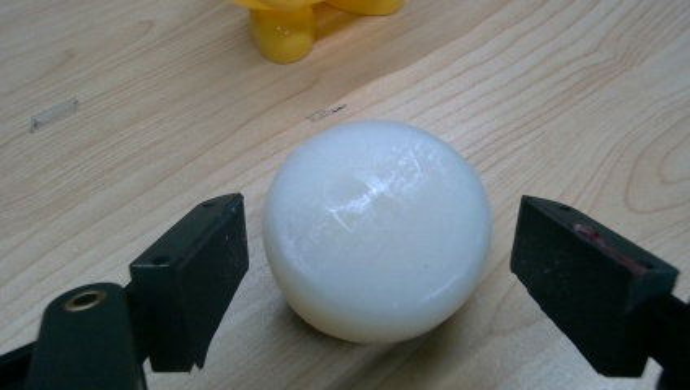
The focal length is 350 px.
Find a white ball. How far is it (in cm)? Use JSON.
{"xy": [378, 228], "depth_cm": 9.2}
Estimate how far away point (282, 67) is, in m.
0.174
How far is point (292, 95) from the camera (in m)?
0.166
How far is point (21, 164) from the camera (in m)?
0.149
